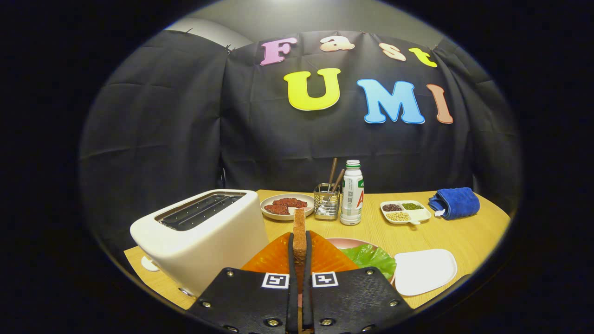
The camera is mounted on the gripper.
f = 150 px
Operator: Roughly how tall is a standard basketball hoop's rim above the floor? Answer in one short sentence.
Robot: A standard basketball rim is about 3.05 metres, or 10 feet, above the floor.
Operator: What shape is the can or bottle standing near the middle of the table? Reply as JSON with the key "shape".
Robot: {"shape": "cylindrical"}
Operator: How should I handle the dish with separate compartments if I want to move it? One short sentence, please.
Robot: Keep it level and lift it gently by its edges so the contents don't spill or mix.
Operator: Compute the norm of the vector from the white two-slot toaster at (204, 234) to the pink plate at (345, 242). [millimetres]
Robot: roughly 284 mm
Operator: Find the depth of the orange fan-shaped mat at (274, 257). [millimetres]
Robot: roughly 88 mm
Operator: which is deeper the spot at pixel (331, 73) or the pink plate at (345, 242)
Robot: the spot at pixel (331, 73)
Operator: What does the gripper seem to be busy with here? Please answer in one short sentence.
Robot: It seems to be preparing food, holding a brown slice upright over the table.
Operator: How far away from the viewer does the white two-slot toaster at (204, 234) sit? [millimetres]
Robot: roughly 110 mm
